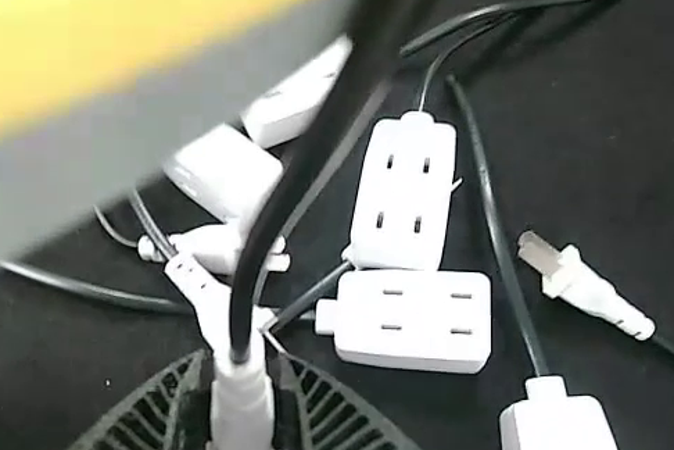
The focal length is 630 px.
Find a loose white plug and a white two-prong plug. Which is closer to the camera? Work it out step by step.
Loose white plug: pixel (583, 281), depth ≈ 21.3 cm
White two-prong plug: pixel (240, 449), depth ≈ 12.4 cm
Depths: 12.4 < 21.3
Closer to the camera: white two-prong plug
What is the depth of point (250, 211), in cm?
20.6
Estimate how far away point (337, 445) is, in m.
0.10
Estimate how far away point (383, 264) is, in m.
0.20
